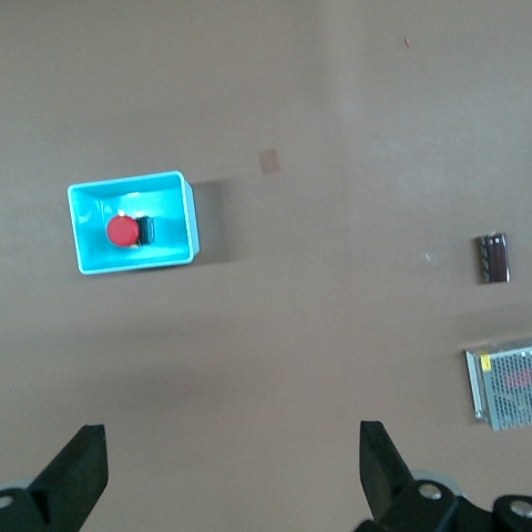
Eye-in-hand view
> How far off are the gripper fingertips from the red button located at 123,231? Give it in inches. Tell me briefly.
15.4 inches from the fingertips.
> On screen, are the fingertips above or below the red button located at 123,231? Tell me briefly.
In the camera image, the fingertips are below the red button located at 123,231.
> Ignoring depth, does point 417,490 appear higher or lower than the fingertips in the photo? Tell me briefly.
In the photo, point 417,490 appears lower than the fingertips.
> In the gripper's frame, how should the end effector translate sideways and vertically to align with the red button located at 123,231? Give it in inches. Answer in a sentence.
It's 6.1 inches left and 3.1 inches up in the gripper's frame.
